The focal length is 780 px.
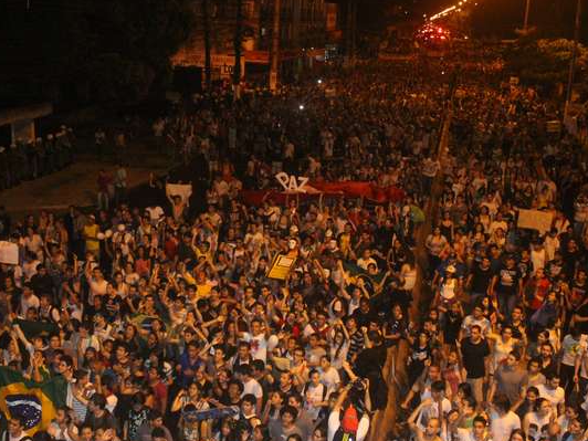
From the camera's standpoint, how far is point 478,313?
31.7 feet

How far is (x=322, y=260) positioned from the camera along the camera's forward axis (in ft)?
40.9

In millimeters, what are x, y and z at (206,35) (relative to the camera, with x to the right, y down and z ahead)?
(-4736, -9940, 42565)

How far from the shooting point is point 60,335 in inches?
359

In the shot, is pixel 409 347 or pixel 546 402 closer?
pixel 546 402

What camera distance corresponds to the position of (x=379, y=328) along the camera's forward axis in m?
9.43

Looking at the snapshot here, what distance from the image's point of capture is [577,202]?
50.3 feet

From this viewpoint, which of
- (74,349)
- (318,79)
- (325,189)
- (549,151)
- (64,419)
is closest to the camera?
(64,419)

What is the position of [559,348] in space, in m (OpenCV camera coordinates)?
(3.30, 1.59, 9.69)

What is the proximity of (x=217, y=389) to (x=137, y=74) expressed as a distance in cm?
2556

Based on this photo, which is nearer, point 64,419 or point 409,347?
point 64,419

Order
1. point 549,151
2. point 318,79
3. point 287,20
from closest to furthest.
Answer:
1. point 549,151
2. point 318,79
3. point 287,20

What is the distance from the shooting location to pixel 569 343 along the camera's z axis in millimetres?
9526

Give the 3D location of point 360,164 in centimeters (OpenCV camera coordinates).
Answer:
(174, -146, 2043)

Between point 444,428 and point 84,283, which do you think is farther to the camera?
point 84,283

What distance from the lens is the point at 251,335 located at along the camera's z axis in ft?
30.6

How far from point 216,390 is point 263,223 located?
6.38 metres

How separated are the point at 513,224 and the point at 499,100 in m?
25.6

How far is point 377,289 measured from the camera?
11664mm

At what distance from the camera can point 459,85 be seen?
172ft

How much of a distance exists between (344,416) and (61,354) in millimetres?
3134

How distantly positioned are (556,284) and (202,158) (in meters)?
16.4

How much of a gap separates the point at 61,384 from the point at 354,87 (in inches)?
1502
